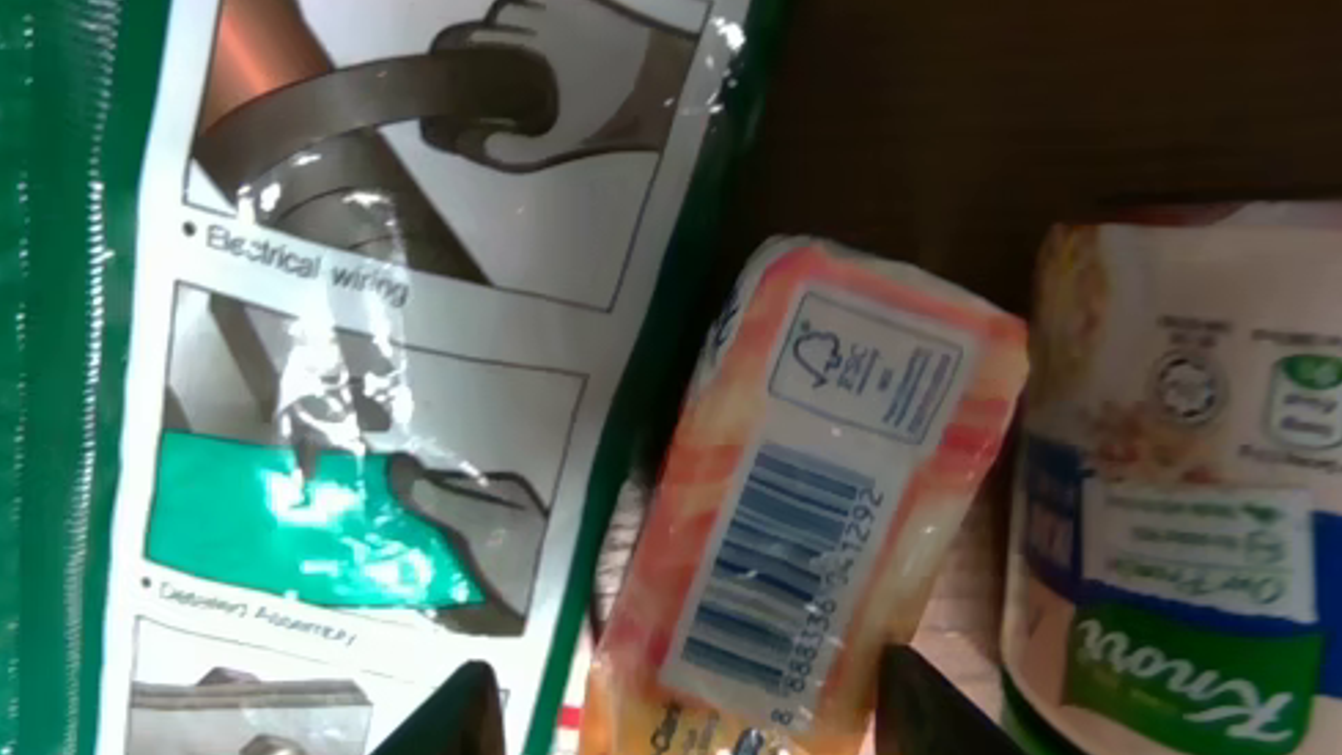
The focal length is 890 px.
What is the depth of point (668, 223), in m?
0.111
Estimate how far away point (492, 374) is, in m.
0.112
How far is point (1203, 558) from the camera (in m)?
0.083
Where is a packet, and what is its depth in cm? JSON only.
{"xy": [857, 382], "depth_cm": 9.0}
